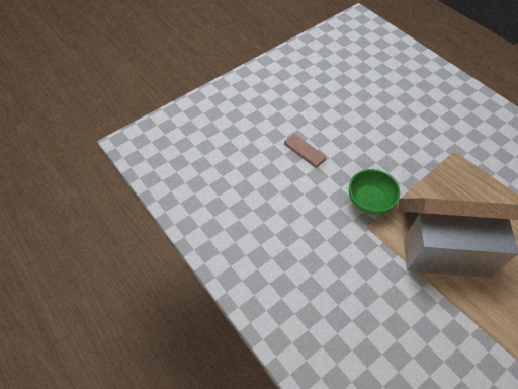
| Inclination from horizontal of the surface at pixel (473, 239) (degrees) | 0° |
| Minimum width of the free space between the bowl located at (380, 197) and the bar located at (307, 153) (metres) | 0.074 m |
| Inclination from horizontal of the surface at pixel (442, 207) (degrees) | 32° |
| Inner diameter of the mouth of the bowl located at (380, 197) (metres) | 0.079 m |
